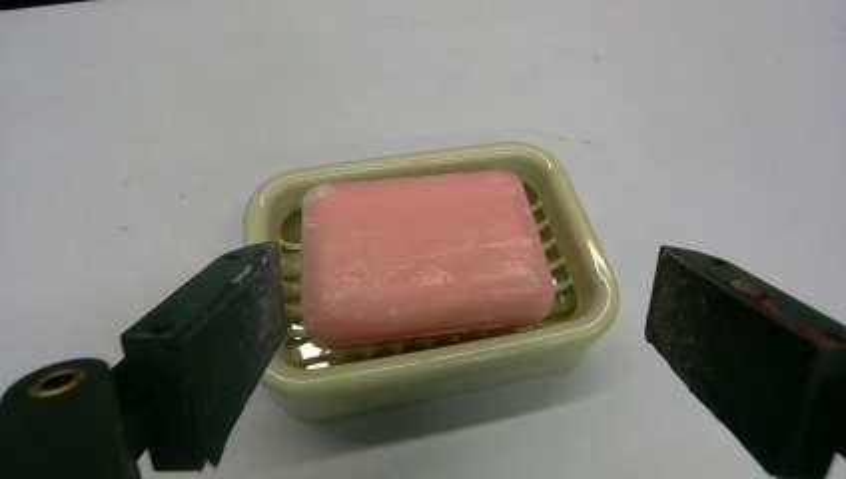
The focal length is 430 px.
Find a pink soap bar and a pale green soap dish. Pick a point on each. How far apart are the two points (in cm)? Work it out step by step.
Pink soap bar: pixel (423, 260), depth ≈ 13.2 cm
Pale green soap dish: pixel (328, 384), depth ≈ 12.5 cm
Offset in the image plane ≈ 4.5 cm
Depth offset = 13.2 − 12.5 = 0.7 cm
Total distance = √(offset in the image plane² + depth offset²) = √(4.5² + 0.7²) = 4.6 cm
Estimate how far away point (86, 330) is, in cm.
16.2
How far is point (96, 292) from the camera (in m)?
0.170
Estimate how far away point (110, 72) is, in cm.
23.4
